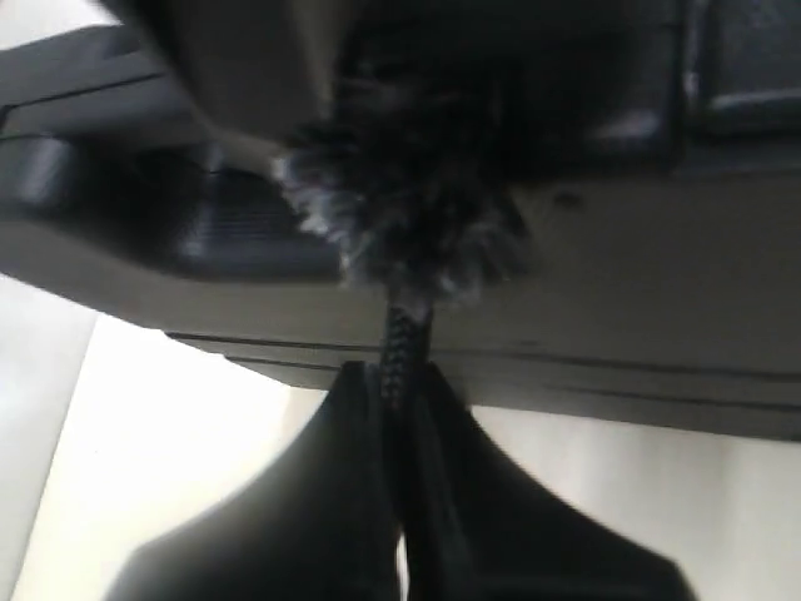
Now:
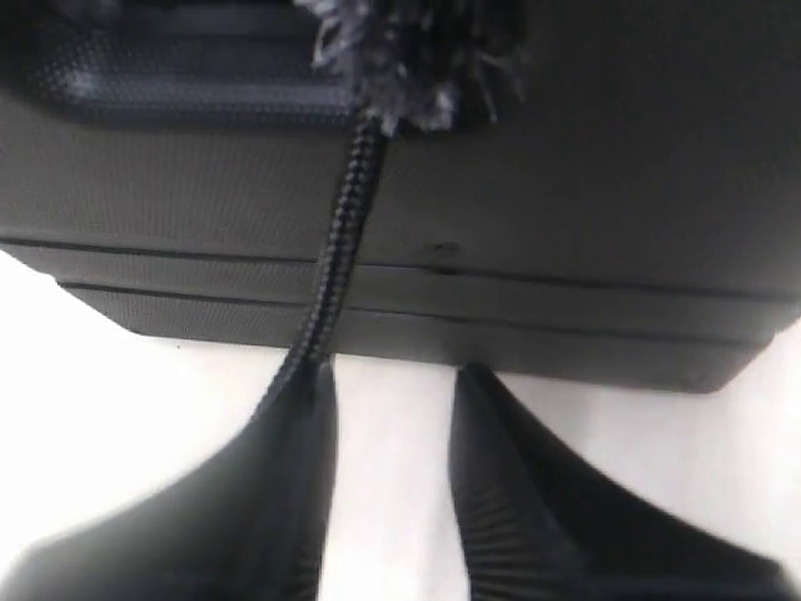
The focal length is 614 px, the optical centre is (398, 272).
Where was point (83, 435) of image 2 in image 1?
[267, 461]
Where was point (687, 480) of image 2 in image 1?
out of view
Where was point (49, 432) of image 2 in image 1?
[241, 459]
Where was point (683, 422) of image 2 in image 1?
out of view
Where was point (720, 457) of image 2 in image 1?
out of view
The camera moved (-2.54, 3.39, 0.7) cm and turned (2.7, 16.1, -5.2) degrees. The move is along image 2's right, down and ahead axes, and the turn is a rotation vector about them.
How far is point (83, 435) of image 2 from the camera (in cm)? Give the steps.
In image 1: (267, 461)
Lens distortion: small
Without the rotation = (267, 461) rotated by (-2.7, -16.1, 5.2) degrees = (44, 494)
Parallax in y = 494 - 435 = 59 px
Pixels from centre = 494 - 272 = 222 px
Depth = (focal length · move down - pixels from centre · move ahead) / parallax = (614 · 3.39 - 222 · 0.7) / 59 = (2081.46 - 155.4) / 59 = 1926.06 / 59 = 32.6 cm
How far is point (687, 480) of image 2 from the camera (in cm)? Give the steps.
In image 1: out of view, so can't triangulate
Depth by eye ≈ 25.1 cm
